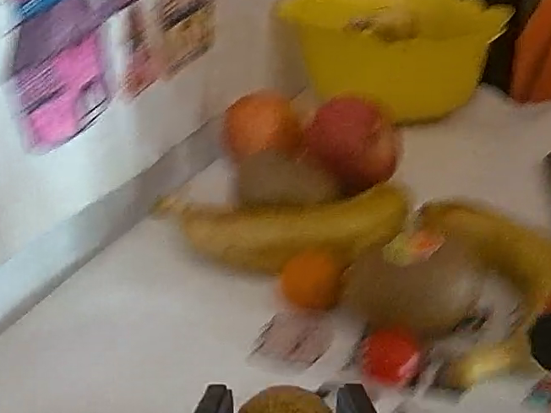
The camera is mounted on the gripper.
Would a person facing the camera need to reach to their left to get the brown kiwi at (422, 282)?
Yes
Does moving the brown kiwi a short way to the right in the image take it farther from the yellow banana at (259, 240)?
Yes
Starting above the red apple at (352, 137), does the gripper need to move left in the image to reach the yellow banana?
Yes
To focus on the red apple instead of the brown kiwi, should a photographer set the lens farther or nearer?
Farther
